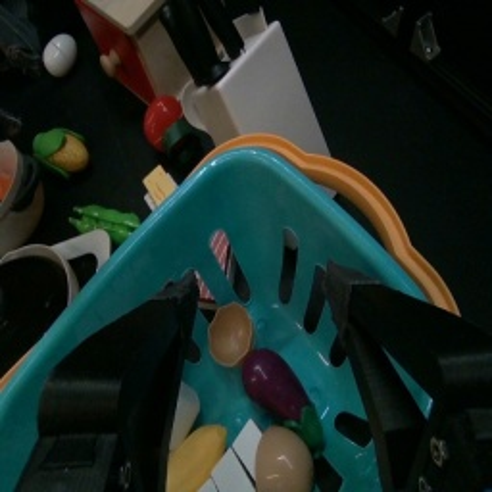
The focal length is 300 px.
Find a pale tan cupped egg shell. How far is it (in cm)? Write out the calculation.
Position in the image: (231, 333)
Opposite edges: (208, 334), (252, 334)
Span in pixels = 252 − 208 = 44 px
Actual span ≈ 4.1 cm
Depth = focal length × actual span / span in pixels = 300 × 4.1 / 44 = 28.0 cm
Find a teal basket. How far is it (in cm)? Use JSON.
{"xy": [325, 212], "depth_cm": 18.7}
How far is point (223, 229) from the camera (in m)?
0.240
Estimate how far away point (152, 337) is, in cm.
8.9
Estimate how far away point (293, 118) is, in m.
0.261
